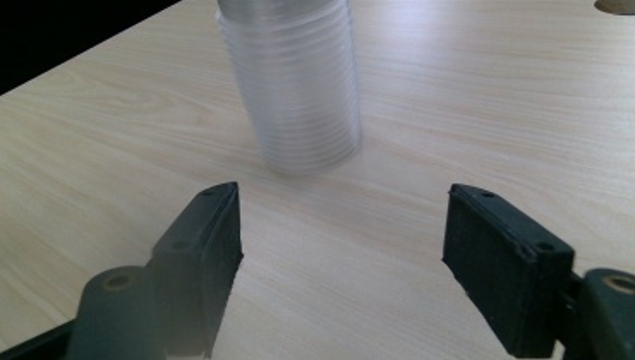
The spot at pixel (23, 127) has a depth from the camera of 34cm.
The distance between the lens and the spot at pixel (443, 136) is 24cm.
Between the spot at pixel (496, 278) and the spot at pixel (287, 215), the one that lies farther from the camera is the spot at pixel (287, 215).
